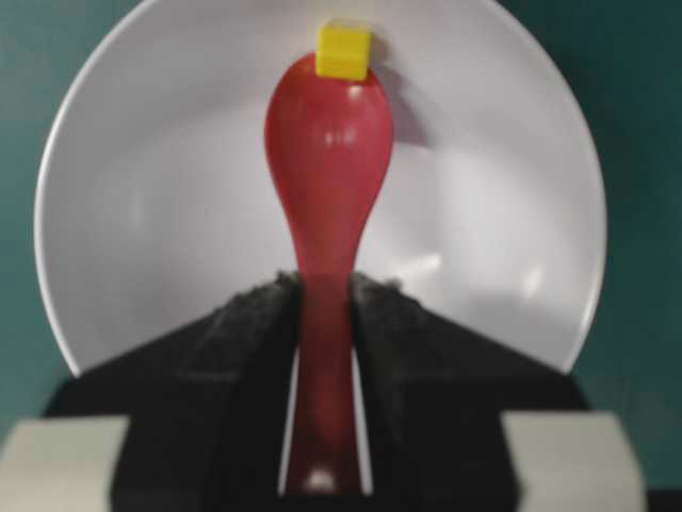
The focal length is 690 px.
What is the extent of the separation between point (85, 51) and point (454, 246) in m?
0.149

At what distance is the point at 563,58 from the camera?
0.238m

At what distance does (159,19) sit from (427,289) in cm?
11.9

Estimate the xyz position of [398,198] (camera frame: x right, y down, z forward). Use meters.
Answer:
(0.021, -0.023, 0.237)

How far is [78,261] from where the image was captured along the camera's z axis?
202 millimetres

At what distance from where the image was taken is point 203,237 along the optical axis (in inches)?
9.31

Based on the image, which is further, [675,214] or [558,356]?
[675,214]

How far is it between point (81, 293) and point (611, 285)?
0.179m

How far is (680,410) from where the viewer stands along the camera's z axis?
0.829ft

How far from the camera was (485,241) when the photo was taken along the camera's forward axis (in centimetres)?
22.4

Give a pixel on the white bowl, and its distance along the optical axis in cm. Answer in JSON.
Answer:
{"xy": [161, 213], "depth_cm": 22.5}

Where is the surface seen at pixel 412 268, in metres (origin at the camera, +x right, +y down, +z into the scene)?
(0.026, 0.001, 0.238)

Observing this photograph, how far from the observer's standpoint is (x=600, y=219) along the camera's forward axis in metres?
0.177

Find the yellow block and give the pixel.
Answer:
[343,50]

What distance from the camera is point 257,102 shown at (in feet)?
0.742

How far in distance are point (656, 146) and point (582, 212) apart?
0.081 m

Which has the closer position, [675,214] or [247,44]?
[247,44]

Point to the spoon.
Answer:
(328,140)

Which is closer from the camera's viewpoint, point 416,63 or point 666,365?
point 416,63

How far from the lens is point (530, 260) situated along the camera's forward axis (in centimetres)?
20.6
